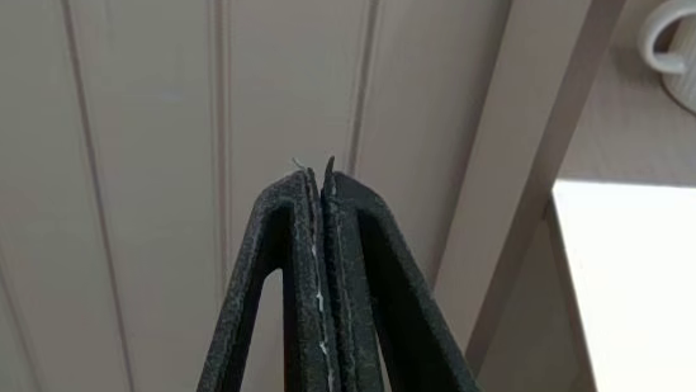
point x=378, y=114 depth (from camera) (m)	0.714
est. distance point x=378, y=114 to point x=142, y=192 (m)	0.229
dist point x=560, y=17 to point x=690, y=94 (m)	0.147
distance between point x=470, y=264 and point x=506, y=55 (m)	0.175
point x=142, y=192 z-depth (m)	0.755
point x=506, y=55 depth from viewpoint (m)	0.631
